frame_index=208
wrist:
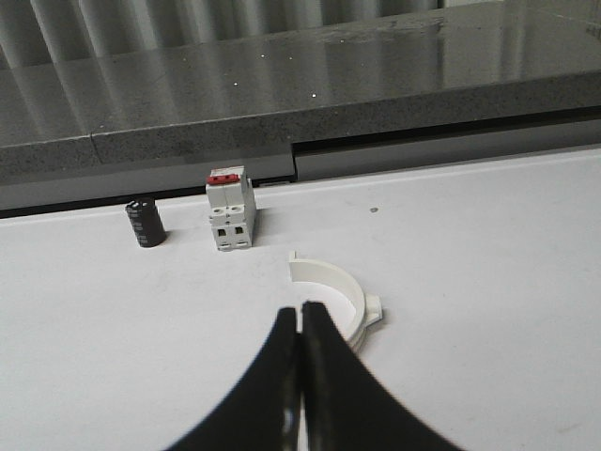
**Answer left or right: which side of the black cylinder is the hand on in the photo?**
right

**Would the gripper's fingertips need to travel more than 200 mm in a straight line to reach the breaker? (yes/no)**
yes

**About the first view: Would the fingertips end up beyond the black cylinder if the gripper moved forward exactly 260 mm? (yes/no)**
no

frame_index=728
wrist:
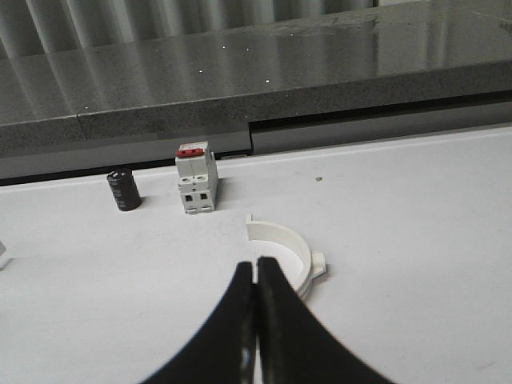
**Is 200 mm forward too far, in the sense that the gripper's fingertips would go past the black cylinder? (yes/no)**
no

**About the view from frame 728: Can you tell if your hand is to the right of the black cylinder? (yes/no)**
yes

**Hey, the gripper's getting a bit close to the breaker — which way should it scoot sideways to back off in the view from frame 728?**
right

